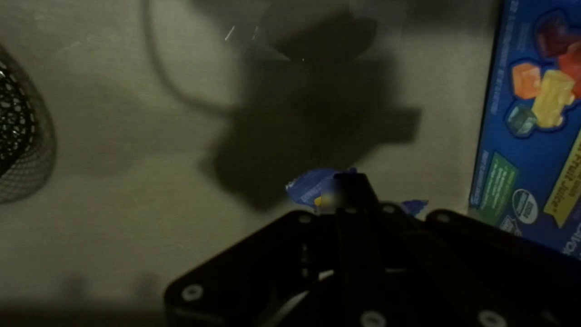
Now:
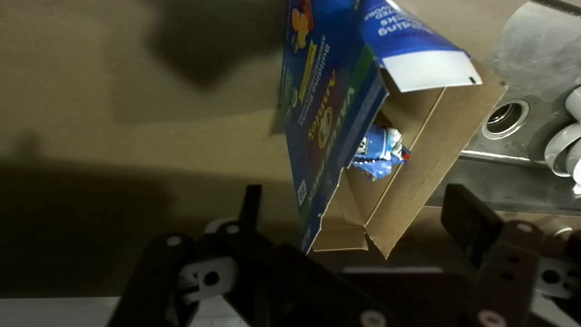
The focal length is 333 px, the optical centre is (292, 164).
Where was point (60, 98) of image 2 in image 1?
[177, 234]
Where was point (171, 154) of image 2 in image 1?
hidden
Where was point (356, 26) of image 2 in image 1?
out of view
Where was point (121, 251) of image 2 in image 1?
out of view
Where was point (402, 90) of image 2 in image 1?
out of view
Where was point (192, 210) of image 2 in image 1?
out of view
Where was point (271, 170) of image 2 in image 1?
hidden
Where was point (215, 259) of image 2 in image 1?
on the gripper
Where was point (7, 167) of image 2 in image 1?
[127, 311]
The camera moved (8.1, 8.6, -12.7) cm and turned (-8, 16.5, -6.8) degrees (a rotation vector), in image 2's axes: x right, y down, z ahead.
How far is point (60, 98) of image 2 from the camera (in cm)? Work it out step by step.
Match in image 1: (177, 234)
Lens distortion: small
With the camera's turn undone = (177, 234) rotated by (8, -16.5, 6.8) degrees = (51, 171)
Shift in y = 171 - 98 = 73 px
Pixels from centre = 171 - 164 = 7 px
Depth = (focal length * move down - pixels from centre * move ahead) / shift = (333 * 8.6 - 7 * (-12.7)) / 73 = (2863.8 - (-88.9)) / 73 = 2952.7 / 73 = 40.4 cm
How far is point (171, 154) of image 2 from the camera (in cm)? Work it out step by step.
Match in image 1: hidden, so can't triangulate
Depth by eye: about 48.6 cm
